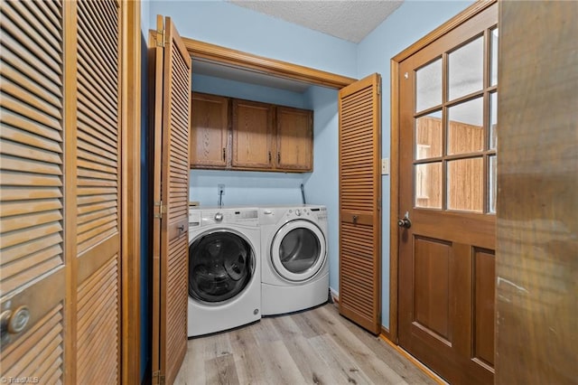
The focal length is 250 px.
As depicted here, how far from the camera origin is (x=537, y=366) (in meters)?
0.38

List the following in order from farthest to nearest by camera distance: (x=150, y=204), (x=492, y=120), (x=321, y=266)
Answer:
(x=321, y=266) → (x=150, y=204) → (x=492, y=120)

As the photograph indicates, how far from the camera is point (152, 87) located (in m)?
1.40

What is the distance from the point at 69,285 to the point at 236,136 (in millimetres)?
2141

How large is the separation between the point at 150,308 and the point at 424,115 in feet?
6.66

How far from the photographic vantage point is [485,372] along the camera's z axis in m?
1.20

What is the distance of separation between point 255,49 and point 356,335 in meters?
2.22

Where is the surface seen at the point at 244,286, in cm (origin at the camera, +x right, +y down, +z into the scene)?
(-36, 75, 197)

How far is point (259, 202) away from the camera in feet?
9.48

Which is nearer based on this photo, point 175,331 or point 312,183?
point 175,331

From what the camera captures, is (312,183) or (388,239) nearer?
(388,239)

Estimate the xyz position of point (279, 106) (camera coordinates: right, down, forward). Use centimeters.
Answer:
(-11, -97, 278)

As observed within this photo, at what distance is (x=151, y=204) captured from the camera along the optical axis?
1.44m

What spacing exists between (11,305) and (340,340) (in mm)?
1831

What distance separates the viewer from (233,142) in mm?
2588

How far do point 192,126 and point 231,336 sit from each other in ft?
6.20

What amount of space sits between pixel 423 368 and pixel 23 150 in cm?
202

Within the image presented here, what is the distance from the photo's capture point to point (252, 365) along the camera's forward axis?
153 cm

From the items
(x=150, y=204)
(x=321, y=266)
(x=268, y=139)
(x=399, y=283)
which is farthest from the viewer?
(x=268, y=139)

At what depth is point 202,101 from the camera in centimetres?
247

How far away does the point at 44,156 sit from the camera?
1.76ft

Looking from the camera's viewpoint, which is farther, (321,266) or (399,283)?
(321,266)

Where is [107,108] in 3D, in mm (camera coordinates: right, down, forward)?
(-680, -312, 922)
